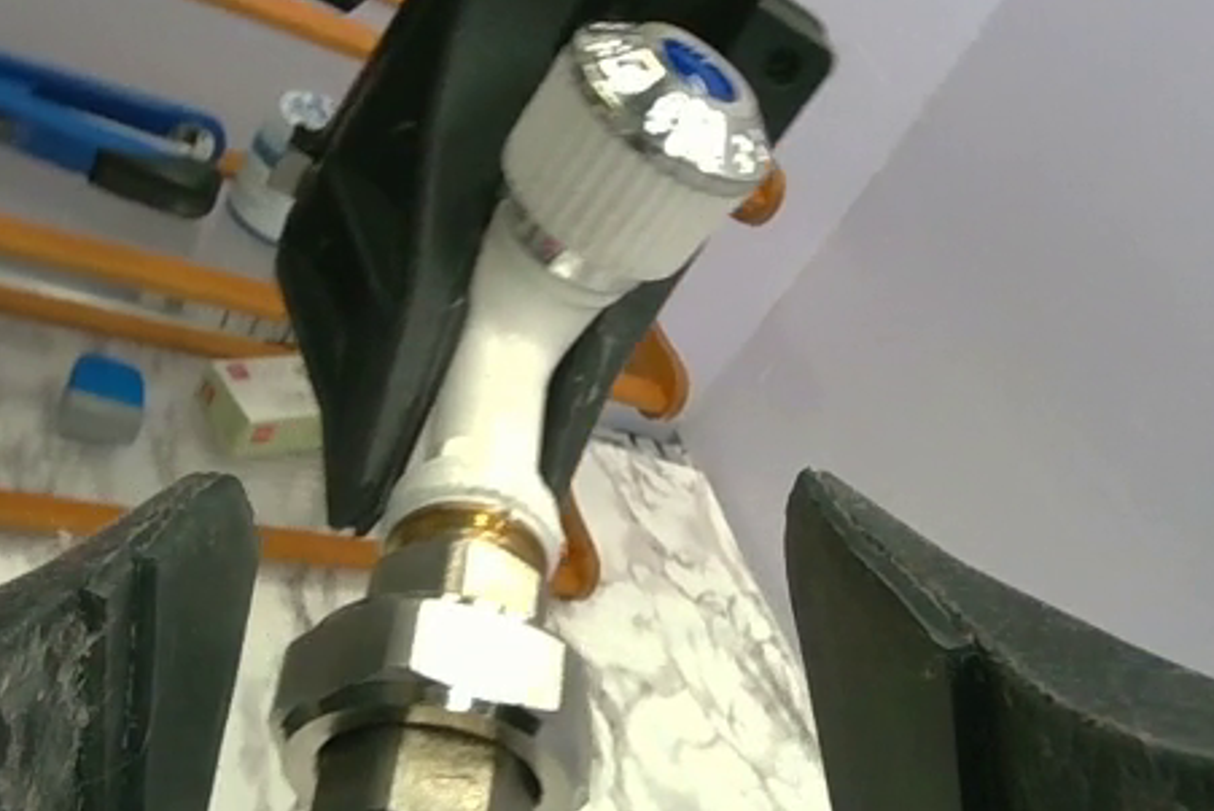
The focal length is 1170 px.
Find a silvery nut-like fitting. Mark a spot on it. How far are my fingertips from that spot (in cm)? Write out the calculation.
Where the fingertips would meet: at (514, 498), depth ~ 14.9 cm
Silvery nut-like fitting: at (434, 691), depth ~ 13.6 cm
Ahead = object depth - fingertip depth = 13.6 - 14.9 = -1.3 cm
Right of the fingertips ~ -0.9 cm
Down from the fingertips ~ 2.1 cm
Distance = sqrt(ahead**2 + right**2 + down**2) = sqrt((-1.3)**2 + (-0.9)**2 + 2.1**2) = 2.6 cm
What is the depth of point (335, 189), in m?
0.235
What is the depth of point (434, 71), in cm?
22.1
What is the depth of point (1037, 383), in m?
0.785
